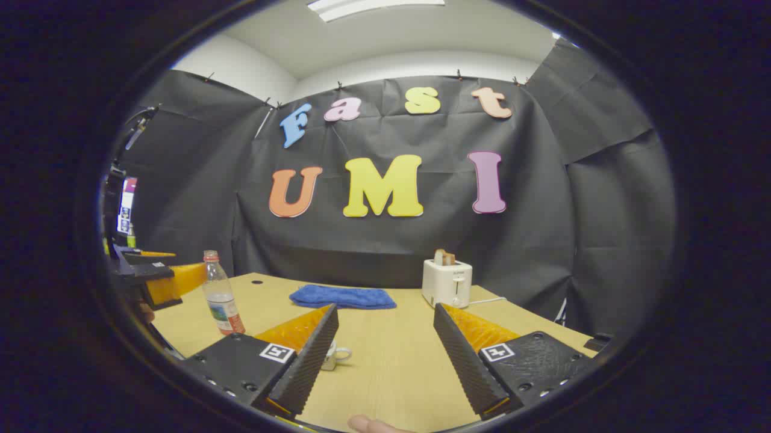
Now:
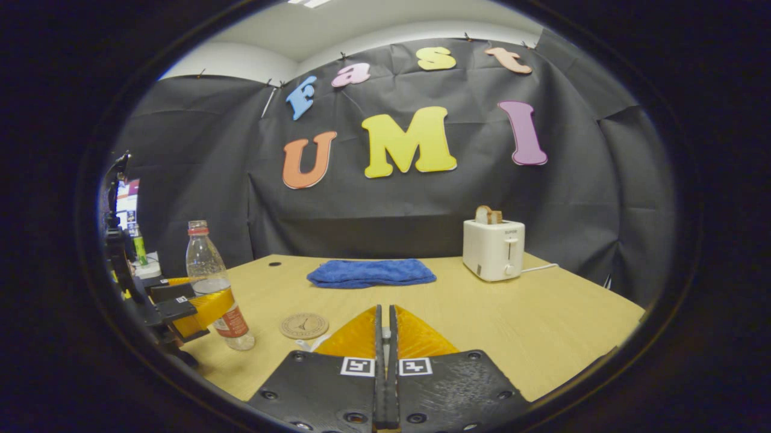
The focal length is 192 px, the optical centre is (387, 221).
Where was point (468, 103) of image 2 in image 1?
[443, 151]
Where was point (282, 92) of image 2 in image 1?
[278, 115]
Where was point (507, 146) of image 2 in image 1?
[469, 196]
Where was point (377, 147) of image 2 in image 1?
[356, 189]
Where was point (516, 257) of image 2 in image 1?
[463, 292]
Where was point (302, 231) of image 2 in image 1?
[283, 256]
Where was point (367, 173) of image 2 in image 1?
[345, 212]
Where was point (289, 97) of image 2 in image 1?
[283, 122]
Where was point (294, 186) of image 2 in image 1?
[279, 214]
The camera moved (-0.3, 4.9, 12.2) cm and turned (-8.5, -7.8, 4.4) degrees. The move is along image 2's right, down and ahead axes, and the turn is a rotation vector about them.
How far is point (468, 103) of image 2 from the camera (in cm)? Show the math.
In image 1: (443, 151)
Lens distortion: too large to triangulate
Depth by eye ≈ 60.3 cm
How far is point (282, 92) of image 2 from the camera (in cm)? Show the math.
In image 1: (278, 115)
Lens distortion: too large to triangulate
Depth by eye ≈ 95.1 cm
